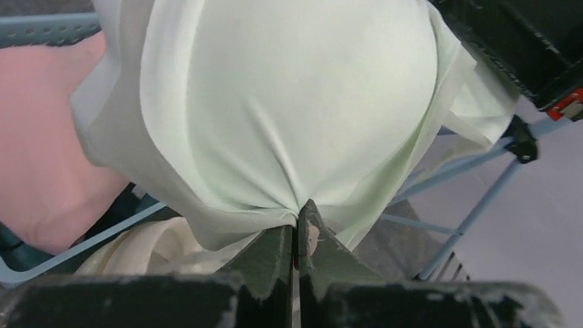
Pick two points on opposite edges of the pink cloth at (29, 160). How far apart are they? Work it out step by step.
True size ≈ 16.7 cm
Endpoints: (11, 48), (44, 250)
Size in the image = √((44 − 11)² + (250 − 48)²) = 205 px
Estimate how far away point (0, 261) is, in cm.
24.4
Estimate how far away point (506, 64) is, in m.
0.204
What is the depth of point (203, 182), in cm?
11.7
